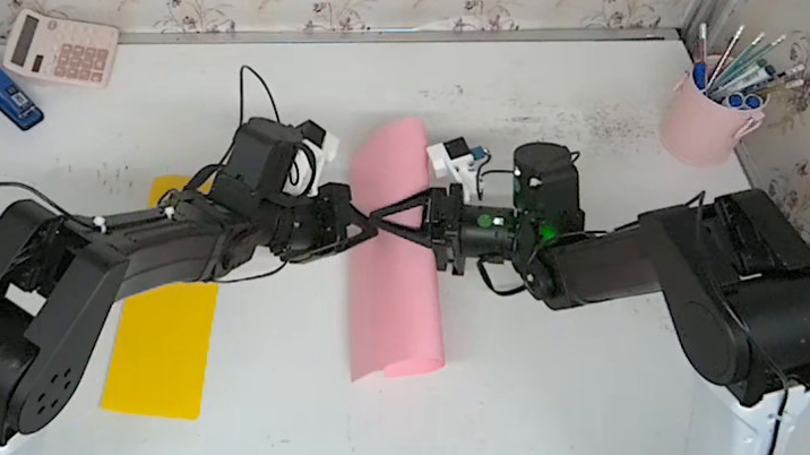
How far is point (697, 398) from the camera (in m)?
0.59
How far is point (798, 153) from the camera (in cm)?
106.1
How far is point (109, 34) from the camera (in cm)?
121.5
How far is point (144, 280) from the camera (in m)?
0.62
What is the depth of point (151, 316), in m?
0.94
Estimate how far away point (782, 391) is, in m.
0.55
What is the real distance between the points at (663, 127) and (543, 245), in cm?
40.7
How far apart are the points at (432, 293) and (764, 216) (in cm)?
35.2
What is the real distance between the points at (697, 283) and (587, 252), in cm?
17.6
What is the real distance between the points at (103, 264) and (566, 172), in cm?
48.1
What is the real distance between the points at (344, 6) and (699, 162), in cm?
53.0
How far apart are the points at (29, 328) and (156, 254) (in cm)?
12.1
